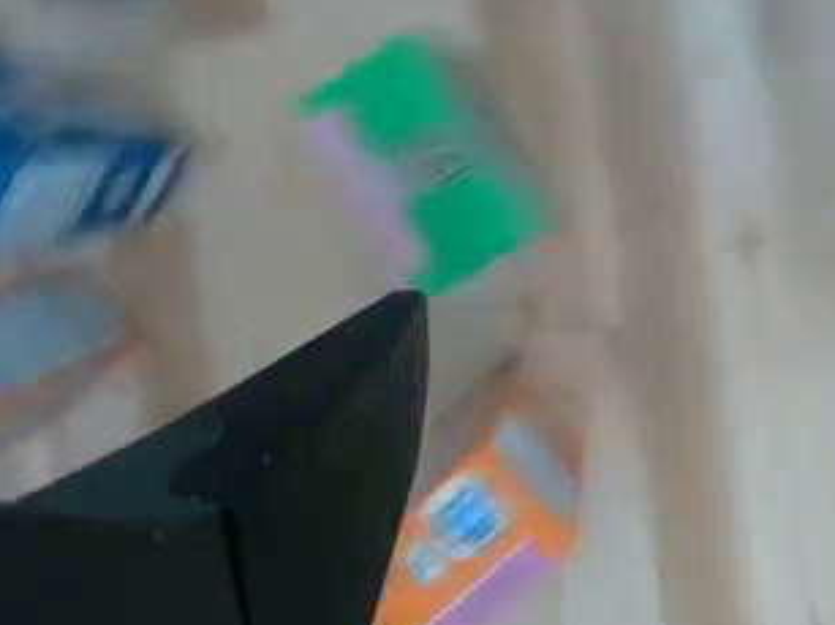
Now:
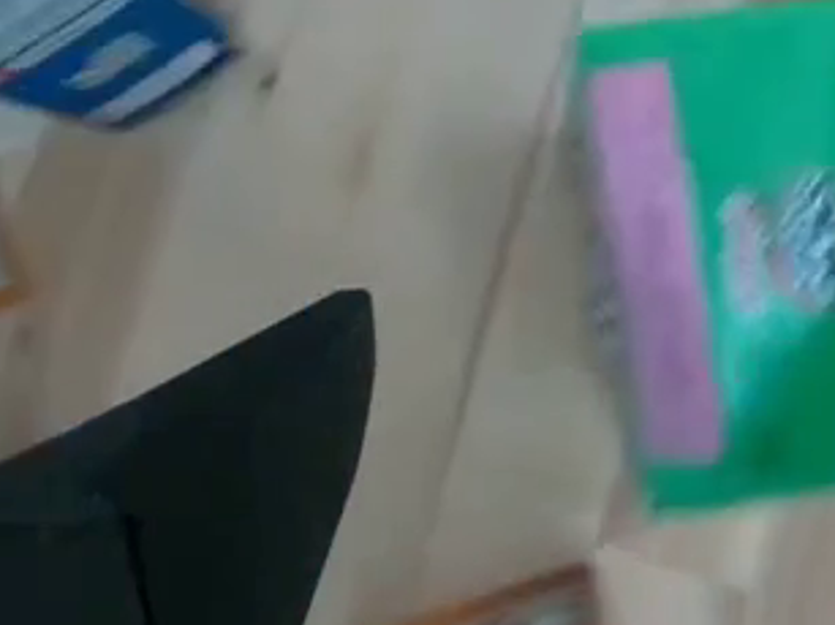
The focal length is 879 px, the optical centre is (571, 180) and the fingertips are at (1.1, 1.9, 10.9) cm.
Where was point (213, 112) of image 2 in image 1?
[194, 185]
